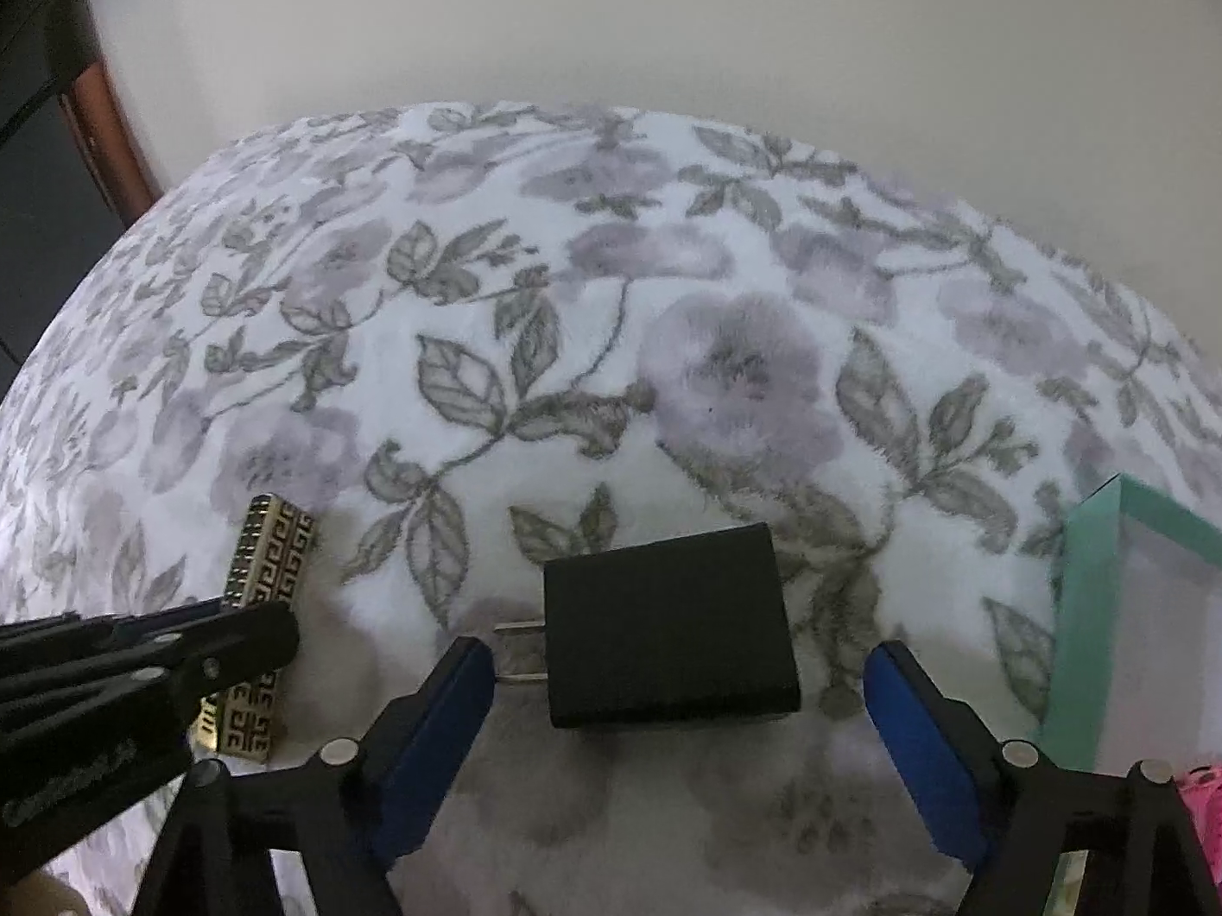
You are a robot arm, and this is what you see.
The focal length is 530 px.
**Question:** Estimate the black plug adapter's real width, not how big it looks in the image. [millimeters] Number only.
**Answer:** 50

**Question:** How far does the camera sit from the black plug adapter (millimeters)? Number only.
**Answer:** 105

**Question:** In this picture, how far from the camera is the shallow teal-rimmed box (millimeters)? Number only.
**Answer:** 121

